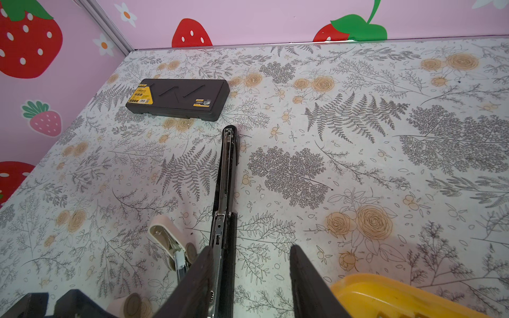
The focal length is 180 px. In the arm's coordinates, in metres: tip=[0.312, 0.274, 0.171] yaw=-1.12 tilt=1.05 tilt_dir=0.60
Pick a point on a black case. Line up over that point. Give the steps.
Black case: pixel (184, 98)
Spot straight below the gripper: (281, 266)
Offset right in the image ≈ -0.176 m
Offset up in the image ≈ 0.294 m
Image right, in the arm's axes = (cos(yaw), sin(yaw)) = (cos(-1.12), sin(-1.12)) = (0.436, -0.900)
Image up, in the arm's axes = (-sin(yaw), cos(yaw)) = (0.900, 0.436)
Move = offset right × image right + offset up × image up = -0.176 × (0.436, -0.900) + 0.294 × (0.900, 0.436) = (0.188, 0.287) m
New position = tip + move = (0.312, 0.274) + (0.188, 0.287) = (0.500, 0.561) m
Length of the move = √(0.188² + 0.287²) = 0.343 m
Lined up before moving (within 0.02 m)? 0.343 ≥ 0.02, so no
